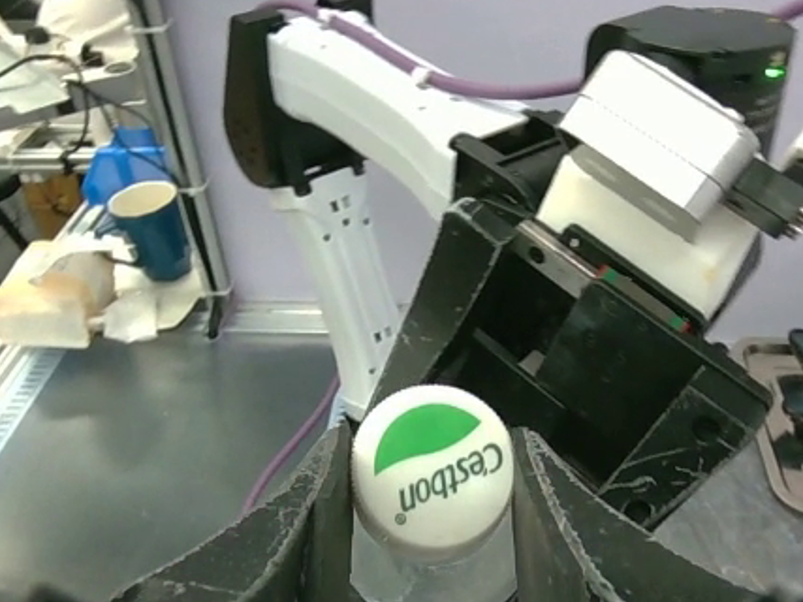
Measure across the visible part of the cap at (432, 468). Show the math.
Actual span ≈ 3.1 cm
Edge pixels: (432, 386), (432, 561)
Span in the image = 561 - 386 = 175 px
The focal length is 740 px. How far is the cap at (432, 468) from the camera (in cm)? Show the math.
Distance from the camera = focal length · actual span / span in the image = 740 · 3.1 / 175 = 13.1 cm
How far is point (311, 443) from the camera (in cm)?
76.9
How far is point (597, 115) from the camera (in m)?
0.17
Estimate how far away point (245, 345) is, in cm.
88.5
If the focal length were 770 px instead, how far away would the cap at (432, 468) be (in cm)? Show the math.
Distance from the camera = focal length · actual span / span in the image = 770 · 3.1 / 175 = 13.6 cm
